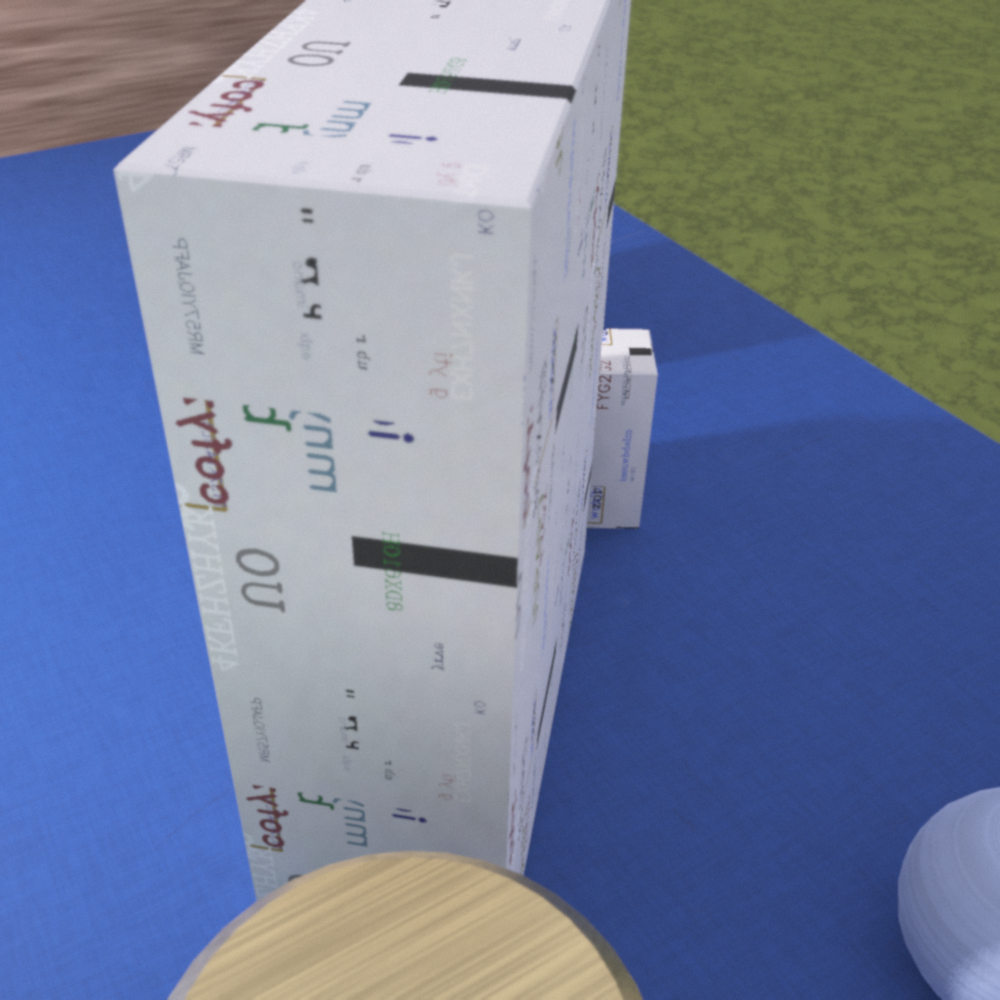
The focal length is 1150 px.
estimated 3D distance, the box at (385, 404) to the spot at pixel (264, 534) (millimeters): 38
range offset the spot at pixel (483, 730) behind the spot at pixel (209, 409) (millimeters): 36
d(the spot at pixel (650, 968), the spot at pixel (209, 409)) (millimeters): 187
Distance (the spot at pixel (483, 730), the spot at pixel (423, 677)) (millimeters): 17
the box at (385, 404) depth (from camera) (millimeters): 181
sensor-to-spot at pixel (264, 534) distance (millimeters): 203
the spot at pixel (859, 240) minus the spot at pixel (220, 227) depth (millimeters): 2102
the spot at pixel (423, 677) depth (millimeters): 218
